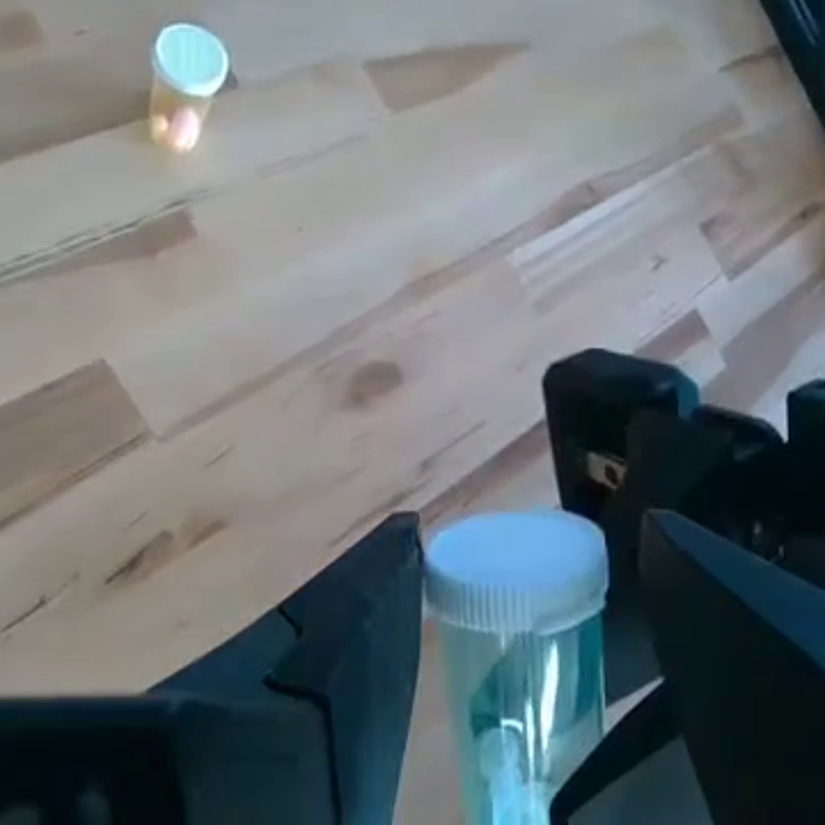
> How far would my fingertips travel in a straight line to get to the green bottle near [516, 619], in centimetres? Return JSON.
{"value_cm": 1.2}
